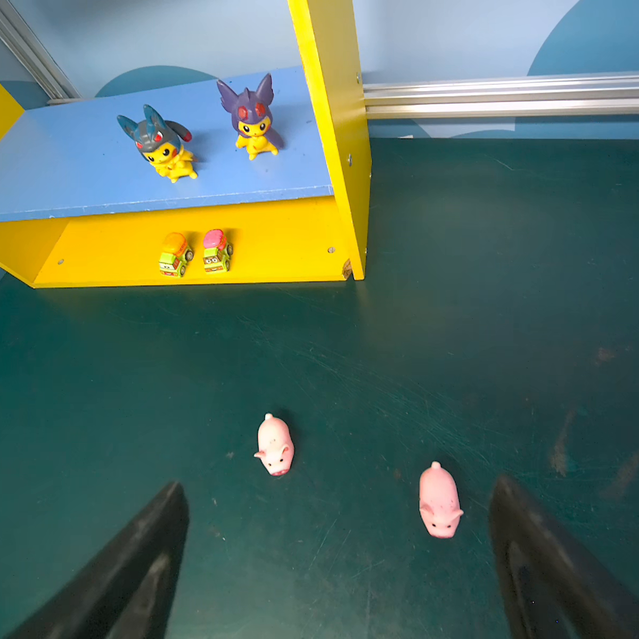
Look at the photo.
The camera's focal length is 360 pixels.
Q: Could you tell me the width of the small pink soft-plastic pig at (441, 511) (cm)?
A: 3.2 cm
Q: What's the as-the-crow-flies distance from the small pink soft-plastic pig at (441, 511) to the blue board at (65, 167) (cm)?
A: 53.3 cm
